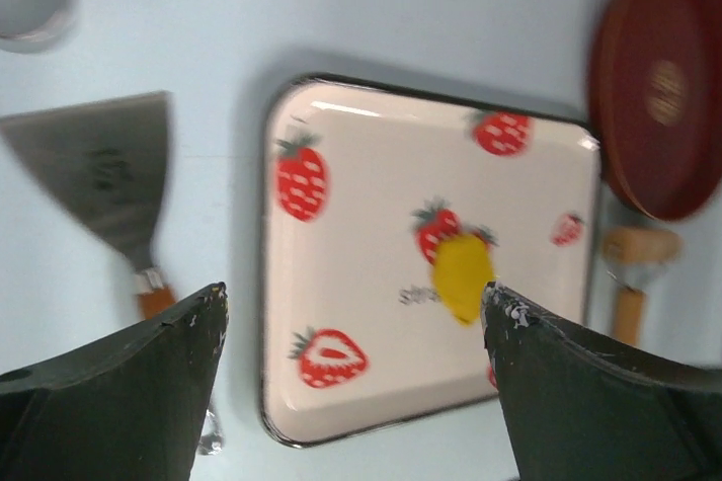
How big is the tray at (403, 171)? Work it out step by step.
Physical size ≈ 26.8 cm
Opposite edges: (429, 412), (433, 96)
Size in pixels = √((433 - 429)² + (412 - 96)²) = 316 px
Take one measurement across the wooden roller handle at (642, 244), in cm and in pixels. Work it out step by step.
Physical size ≈ 3.7 cm
Opposite edges: (642, 228), (642, 262)
Size in pixels = 262 - 228 = 34 px
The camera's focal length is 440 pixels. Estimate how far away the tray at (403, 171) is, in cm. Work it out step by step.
Depth = focal length × physical size / size in pixels = 440 × 26.8 / 316 = 37.3 cm
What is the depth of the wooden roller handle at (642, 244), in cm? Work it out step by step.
Depth = focal length × physical size / size in pixels = 440 × 3.7 / 34 = 47.9 cm
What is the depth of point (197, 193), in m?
0.277
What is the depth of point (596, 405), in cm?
7.7
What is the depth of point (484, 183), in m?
0.390
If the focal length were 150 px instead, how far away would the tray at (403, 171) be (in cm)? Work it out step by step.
Depth = focal length × physical size / size in pixels = 150 × 26.8 / 316 = 12.7 cm
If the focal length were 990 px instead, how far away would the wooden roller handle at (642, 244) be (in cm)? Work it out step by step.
Depth = focal length × physical size / size in pixels = 990 × 3.7 / 34 = 107.7 cm
